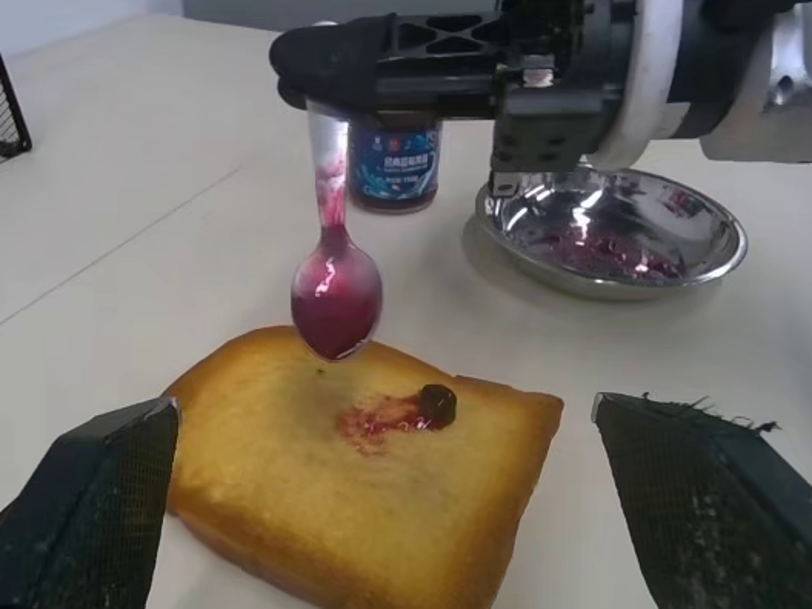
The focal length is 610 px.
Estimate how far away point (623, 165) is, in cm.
18.8
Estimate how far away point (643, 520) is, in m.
0.088
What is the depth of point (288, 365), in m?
0.244
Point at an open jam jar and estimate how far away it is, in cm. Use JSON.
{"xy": [397, 154], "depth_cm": 34.5}
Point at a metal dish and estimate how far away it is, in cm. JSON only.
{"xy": [612, 225], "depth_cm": 34.8}
